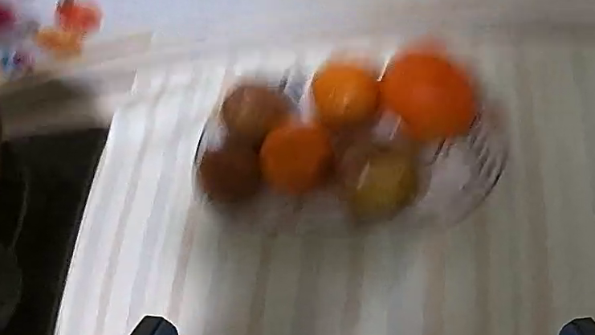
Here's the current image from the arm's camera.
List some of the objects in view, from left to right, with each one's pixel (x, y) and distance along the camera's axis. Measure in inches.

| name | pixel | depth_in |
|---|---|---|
| brown round fruit | [229, 174] | 15.7 |
| brown round fruit | [250, 111] | 16.2 |
| orange fruit | [296, 157] | 15.5 |
| orange fruit | [344, 93] | 16.2 |
| brown round fruit | [379, 181] | 14.3 |
| orange fruit | [432, 96] | 14.7 |

